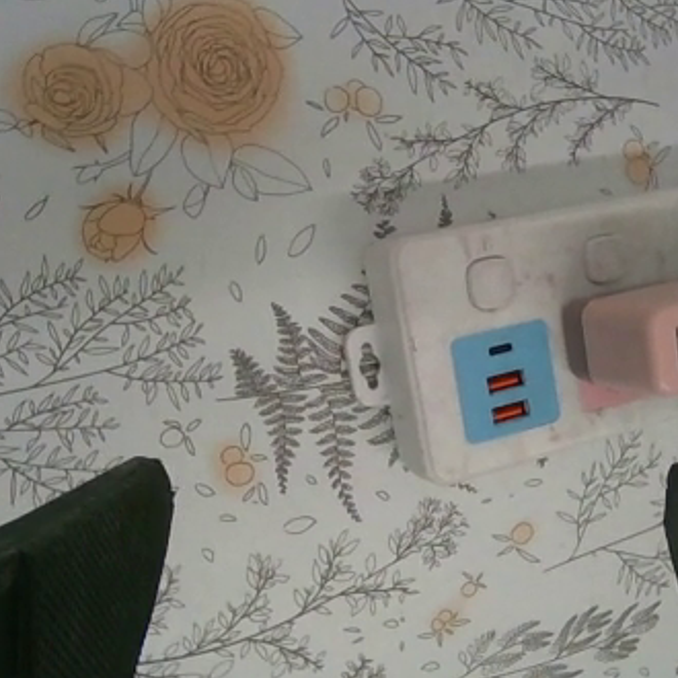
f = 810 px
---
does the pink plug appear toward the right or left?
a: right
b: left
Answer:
a
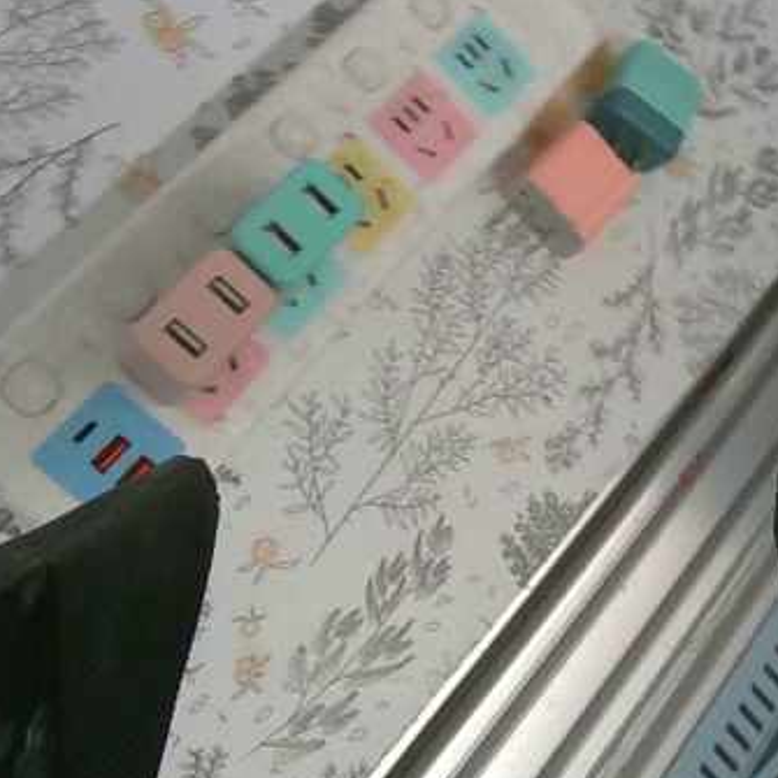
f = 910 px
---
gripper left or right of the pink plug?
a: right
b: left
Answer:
b
